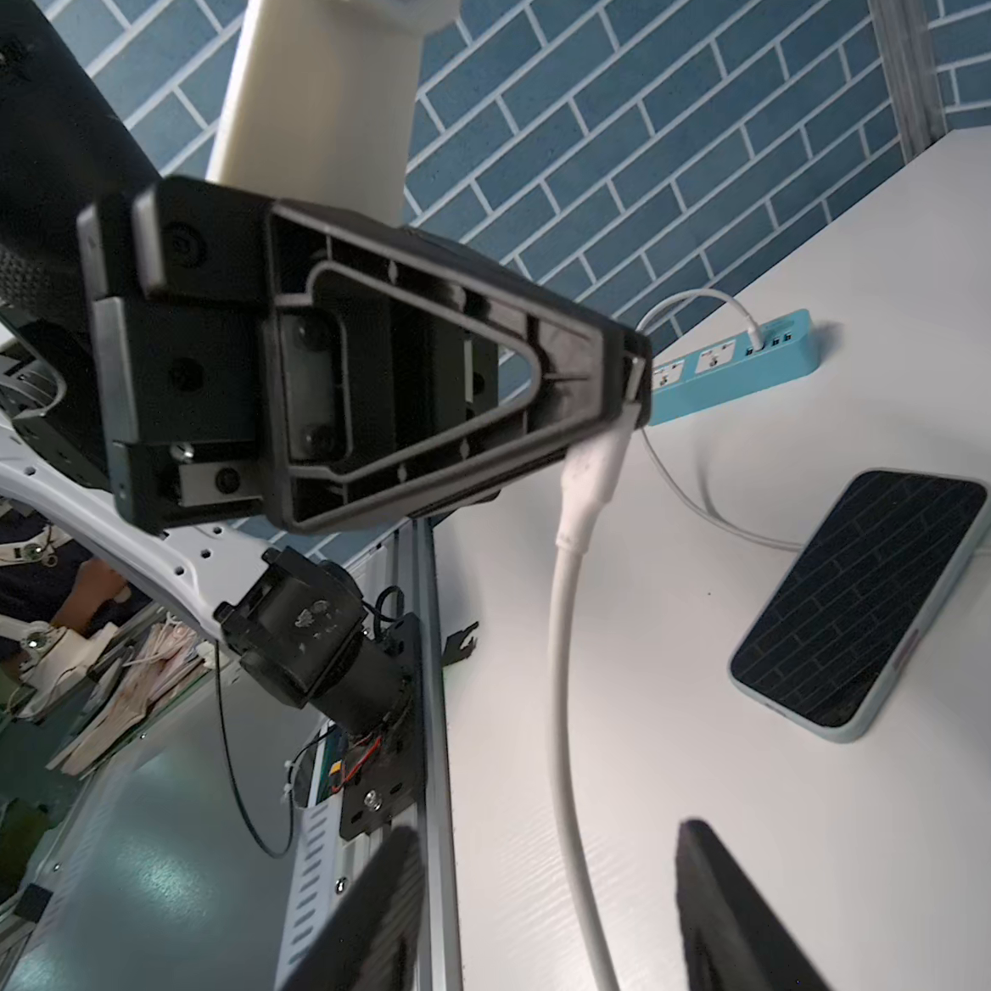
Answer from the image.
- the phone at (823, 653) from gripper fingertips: 23 cm
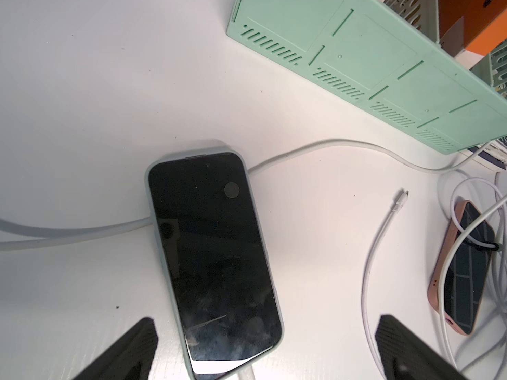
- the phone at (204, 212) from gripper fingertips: 9 cm
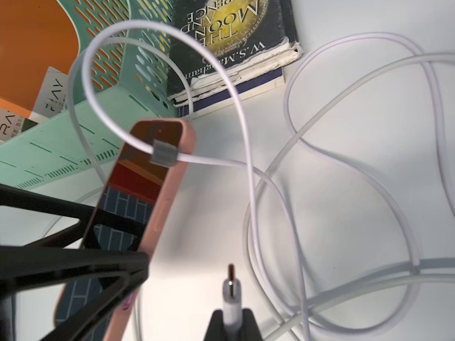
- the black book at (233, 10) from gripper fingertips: 30 cm
